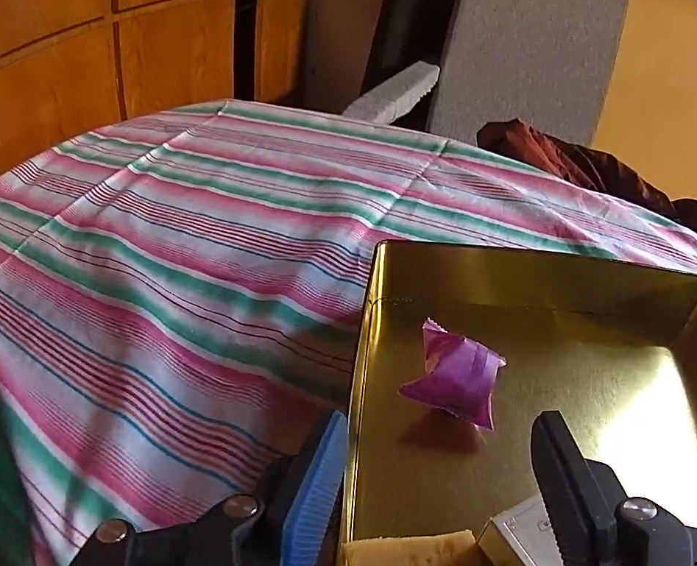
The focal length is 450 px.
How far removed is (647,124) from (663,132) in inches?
1.70

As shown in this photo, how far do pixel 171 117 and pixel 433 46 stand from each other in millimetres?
685

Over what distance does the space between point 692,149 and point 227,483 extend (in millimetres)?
1069

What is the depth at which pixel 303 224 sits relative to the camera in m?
0.40

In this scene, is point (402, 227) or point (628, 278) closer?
point (628, 278)

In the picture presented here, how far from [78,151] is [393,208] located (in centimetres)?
46.0

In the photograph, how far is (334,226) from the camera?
15.38 inches

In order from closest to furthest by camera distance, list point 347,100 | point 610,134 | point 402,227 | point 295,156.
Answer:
1. point 402,227
2. point 295,156
3. point 610,134
4. point 347,100

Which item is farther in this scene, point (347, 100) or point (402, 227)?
point (347, 100)

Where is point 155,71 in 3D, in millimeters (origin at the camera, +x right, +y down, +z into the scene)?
(-409, -421, 791)

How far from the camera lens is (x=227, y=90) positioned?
40.72 inches

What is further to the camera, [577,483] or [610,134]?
[610,134]

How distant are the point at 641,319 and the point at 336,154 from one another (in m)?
0.37

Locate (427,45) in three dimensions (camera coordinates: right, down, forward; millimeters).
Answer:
(170, -589, 997)

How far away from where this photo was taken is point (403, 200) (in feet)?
1.43

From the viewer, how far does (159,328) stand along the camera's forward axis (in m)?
0.30

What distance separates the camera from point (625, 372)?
0.885ft

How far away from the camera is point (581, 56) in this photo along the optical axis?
801mm

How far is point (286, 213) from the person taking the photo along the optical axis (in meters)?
0.42

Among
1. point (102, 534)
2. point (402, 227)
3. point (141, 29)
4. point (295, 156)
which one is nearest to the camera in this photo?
point (102, 534)

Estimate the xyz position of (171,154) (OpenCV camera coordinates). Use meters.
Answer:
(-0.225, -0.157, 0.520)

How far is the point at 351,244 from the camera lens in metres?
0.38

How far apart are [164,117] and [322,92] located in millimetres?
830
